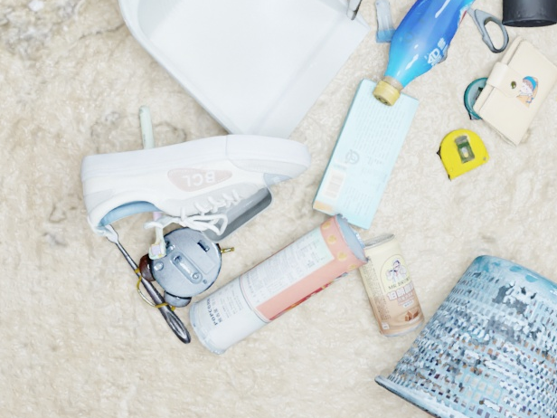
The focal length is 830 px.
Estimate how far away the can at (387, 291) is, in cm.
102.1
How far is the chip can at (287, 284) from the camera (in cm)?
98.1
